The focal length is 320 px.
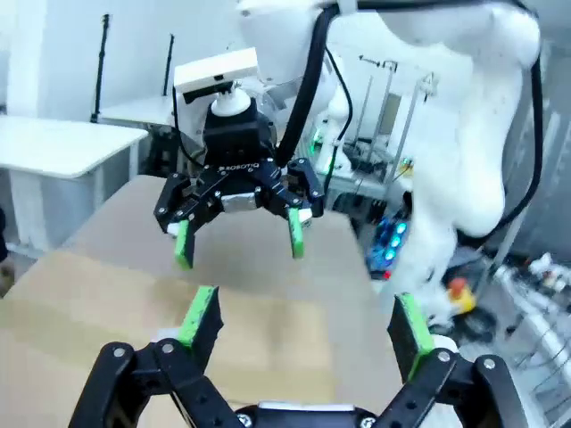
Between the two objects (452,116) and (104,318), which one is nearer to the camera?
(104,318)

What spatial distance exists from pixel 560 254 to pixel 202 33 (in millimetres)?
4175

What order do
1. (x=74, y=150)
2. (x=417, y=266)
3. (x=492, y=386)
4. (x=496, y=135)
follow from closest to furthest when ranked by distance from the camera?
(x=492, y=386) < (x=496, y=135) < (x=417, y=266) < (x=74, y=150)

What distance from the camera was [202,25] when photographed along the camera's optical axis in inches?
107.65

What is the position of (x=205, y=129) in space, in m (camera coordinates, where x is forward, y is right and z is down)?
(0.326, -0.085, -0.094)

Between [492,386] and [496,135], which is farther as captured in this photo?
[496,135]

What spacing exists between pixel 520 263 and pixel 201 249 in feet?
3.247

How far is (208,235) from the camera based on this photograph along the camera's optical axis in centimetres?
64.6

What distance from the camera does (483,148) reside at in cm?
53.0

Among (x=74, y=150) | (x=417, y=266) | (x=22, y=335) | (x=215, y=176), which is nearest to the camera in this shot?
(x=22, y=335)

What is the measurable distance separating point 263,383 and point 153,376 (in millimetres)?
191

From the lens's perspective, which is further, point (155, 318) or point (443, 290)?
point (443, 290)

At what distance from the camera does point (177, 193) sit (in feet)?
1.082

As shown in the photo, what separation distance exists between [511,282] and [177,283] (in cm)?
93.4

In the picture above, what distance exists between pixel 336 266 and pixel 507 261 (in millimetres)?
646

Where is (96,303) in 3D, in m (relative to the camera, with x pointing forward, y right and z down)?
(0.285, -0.194, 0.087)

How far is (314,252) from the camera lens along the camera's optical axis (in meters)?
0.678

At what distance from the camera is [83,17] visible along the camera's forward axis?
1357 millimetres

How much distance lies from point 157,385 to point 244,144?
281mm

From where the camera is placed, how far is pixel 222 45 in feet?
9.328

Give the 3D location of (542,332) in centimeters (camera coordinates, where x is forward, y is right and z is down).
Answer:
(62.2, 67.9, 29.9)

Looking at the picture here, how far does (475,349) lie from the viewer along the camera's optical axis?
0.695 metres

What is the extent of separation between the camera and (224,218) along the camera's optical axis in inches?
28.30
